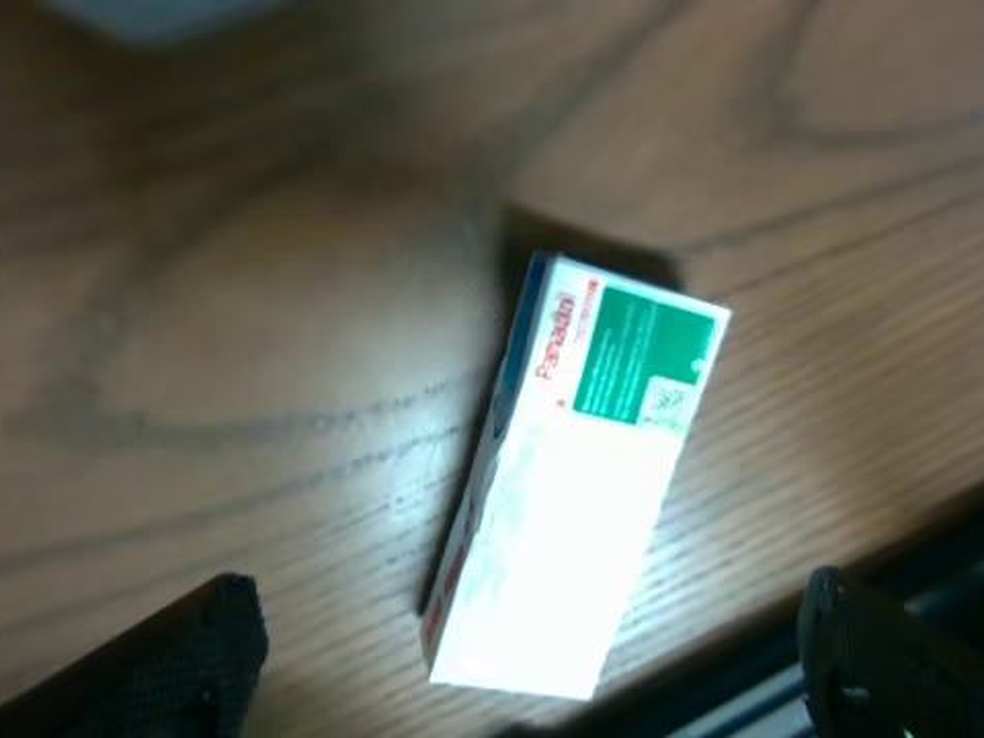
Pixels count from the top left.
Would moving the gripper 50 mm in its pointing direction leave it still before the white Panadol box near (613, 347)? Write 1 for yes and 0 for no. Answer: 1
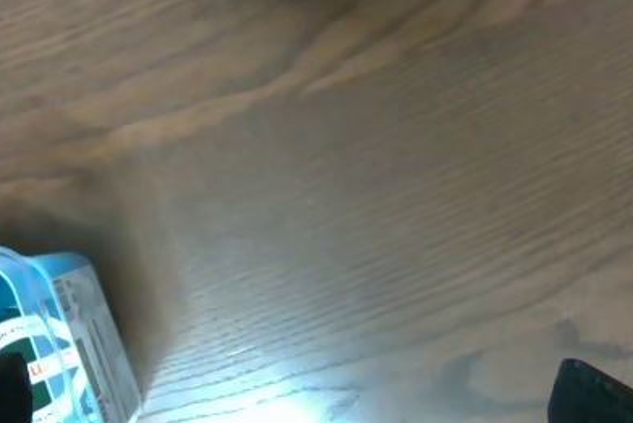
Would moving the gripper 94 mm in its pointing direction leave it still before the container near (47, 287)? Write 1 for yes and 0 for no. Answer: 1
